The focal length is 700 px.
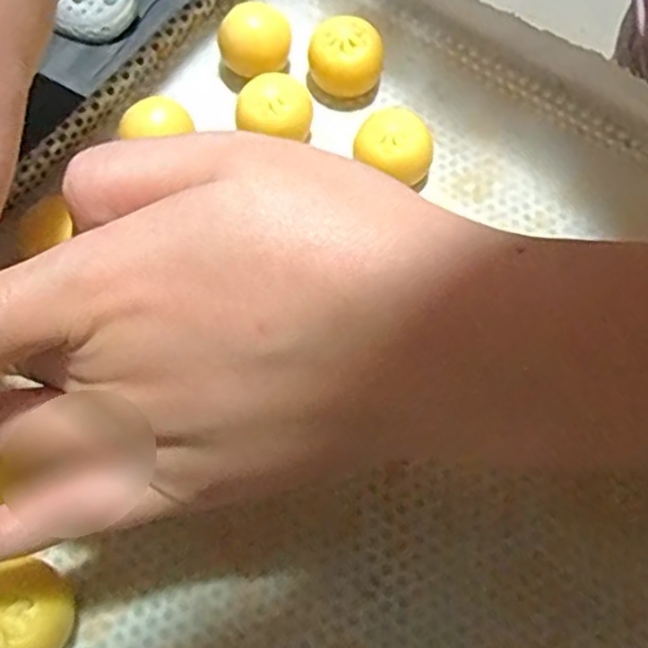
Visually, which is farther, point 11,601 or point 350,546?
point 350,546

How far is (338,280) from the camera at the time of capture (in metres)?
0.141

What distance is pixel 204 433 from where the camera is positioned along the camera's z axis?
15.3cm

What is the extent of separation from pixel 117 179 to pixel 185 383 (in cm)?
4.8

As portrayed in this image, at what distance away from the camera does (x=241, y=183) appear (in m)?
0.146

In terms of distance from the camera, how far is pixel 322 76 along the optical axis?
0.262m

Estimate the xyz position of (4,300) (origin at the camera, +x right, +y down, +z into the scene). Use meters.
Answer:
(-0.066, -0.005, 0.145)

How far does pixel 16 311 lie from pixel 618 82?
0.223 meters

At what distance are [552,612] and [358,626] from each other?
57mm

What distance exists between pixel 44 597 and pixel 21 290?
0.092 m

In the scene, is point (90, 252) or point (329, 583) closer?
point (90, 252)

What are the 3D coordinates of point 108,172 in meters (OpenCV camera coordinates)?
(-0.048, -0.034, 0.156)

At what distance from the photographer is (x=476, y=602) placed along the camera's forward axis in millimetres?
206

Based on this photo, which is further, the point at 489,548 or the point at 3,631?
the point at 489,548

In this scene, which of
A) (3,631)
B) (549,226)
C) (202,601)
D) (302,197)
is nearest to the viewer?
(302,197)

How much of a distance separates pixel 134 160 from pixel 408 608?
146 mm

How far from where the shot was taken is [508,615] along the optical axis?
20.5 cm

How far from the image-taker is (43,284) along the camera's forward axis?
0.479 ft

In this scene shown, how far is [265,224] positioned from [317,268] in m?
0.014

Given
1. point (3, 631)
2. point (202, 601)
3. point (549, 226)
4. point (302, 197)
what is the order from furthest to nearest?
1. point (549, 226)
2. point (202, 601)
3. point (3, 631)
4. point (302, 197)

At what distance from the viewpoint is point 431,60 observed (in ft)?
0.885

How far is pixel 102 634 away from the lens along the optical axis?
0.204m

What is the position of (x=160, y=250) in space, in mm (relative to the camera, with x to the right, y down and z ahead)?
(-34, -15, 144)
